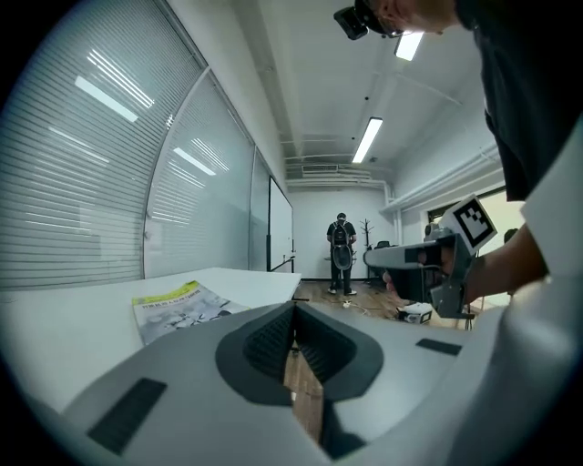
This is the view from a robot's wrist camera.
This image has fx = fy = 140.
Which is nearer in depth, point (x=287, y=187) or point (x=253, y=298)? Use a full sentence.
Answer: Between point (x=287, y=187) and point (x=253, y=298), the one closer to the camera is point (x=253, y=298).
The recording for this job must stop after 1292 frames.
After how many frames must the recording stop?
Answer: 1292 frames
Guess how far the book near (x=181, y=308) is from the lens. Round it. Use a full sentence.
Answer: The picture puts the book near (x=181, y=308) at a depth of 0.2 m.
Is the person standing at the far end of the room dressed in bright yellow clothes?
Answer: No, that person is dressed in dark clothes.
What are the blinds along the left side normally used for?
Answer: They are normally used to control light and give privacy.
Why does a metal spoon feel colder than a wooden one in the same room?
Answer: Metal conducts heat away from your skin faster than wood does.
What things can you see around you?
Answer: A magazine, white table, people, gripper jaws, a handheld device with a square marker, a coat stand, ceiling lights and window blinds.
